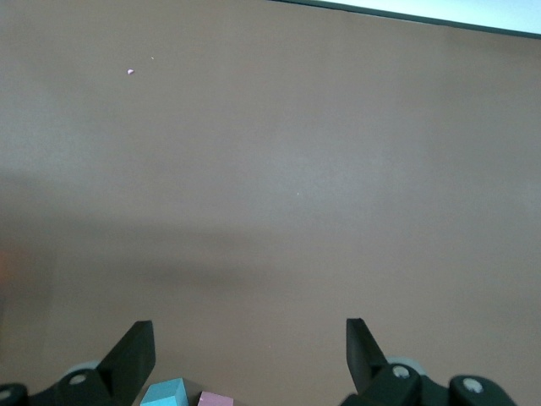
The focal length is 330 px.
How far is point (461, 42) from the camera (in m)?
0.592
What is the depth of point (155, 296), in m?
0.587
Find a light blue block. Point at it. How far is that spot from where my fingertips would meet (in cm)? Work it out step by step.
Where the fingertips would meet: at (251, 323), depth ~ 16.4 cm
Light blue block: at (170, 392), depth ~ 55.2 cm
Ahead = object depth - fingertip depth = 55.2 - 16.4 = 38.8 cm
Right of the fingertips ~ -16.3 cm
Down from the fingertips ~ 26.1 cm
Straight-line distance = sqrt(ahead**2 + right**2 + down**2) = sqrt(38.8**2 + (-16.3)**2 + 26.1**2) = 49.5 cm
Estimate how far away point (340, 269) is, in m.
0.594
